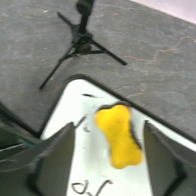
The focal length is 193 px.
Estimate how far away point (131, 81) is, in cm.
41.8
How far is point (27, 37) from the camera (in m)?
0.383
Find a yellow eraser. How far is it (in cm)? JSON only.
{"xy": [119, 135], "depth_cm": 20.0}
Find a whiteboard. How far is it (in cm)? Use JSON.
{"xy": [132, 184], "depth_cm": 23.9}
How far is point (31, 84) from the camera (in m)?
0.352
